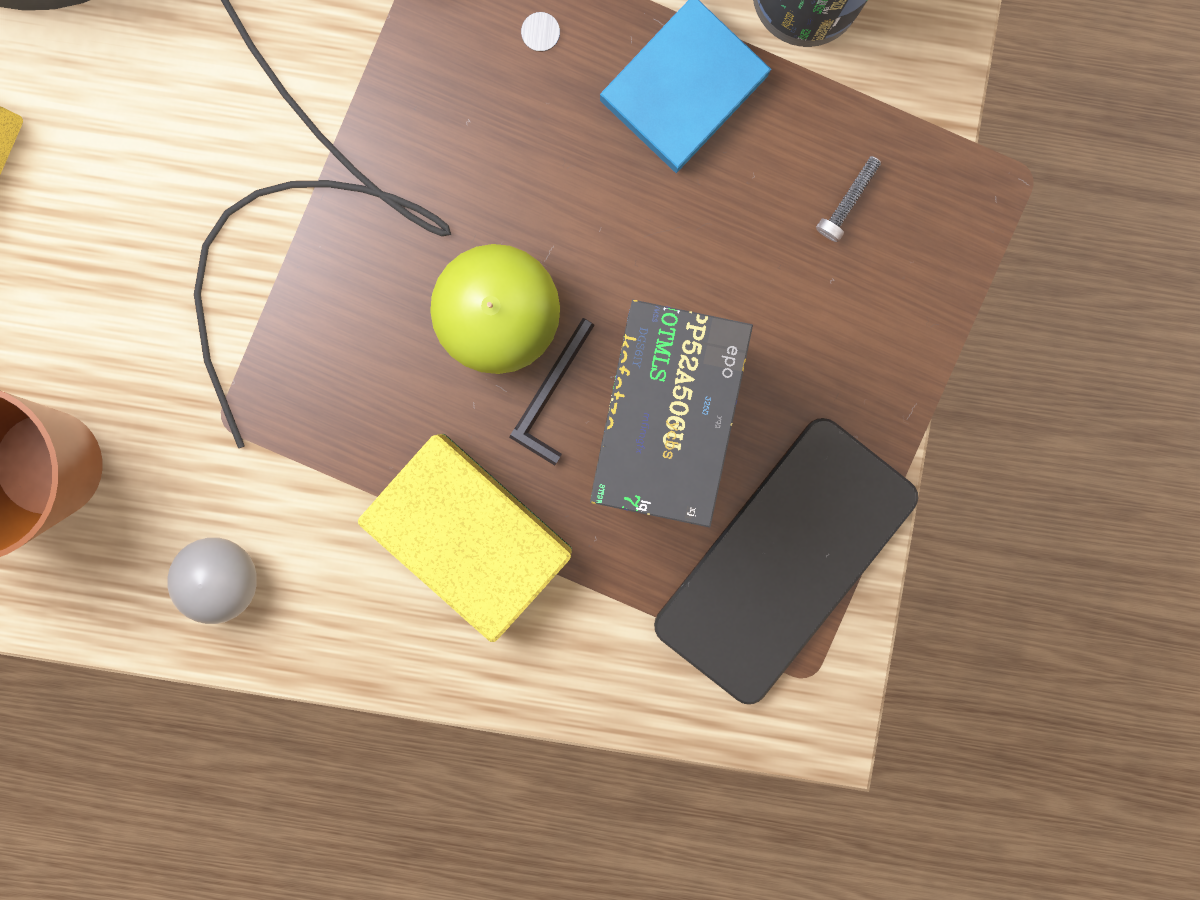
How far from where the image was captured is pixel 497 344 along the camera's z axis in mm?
760

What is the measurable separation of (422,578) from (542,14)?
32.4 cm

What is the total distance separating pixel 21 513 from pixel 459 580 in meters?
0.254

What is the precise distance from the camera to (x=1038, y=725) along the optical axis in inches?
60.42

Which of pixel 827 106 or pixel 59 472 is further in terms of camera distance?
pixel 827 106

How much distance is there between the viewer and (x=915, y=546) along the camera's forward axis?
1.528 m

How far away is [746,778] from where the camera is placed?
1538 mm

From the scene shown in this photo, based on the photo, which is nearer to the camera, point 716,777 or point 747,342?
point 747,342

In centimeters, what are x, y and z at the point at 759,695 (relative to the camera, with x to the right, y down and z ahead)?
(9.1, 14.0, 81.9)

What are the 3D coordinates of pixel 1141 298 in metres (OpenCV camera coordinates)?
(0.573, -0.160, 1.518)

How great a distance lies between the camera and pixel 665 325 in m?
0.679

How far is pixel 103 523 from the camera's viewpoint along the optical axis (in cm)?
82.6

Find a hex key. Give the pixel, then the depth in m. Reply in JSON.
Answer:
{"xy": [546, 393], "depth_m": 0.814}

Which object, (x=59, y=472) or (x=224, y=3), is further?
(x=224, y=3)

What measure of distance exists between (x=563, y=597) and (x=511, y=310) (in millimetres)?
175

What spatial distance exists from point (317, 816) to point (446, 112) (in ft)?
3.142

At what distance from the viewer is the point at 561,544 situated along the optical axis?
0.795 metres

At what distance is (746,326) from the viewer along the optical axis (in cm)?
67.8
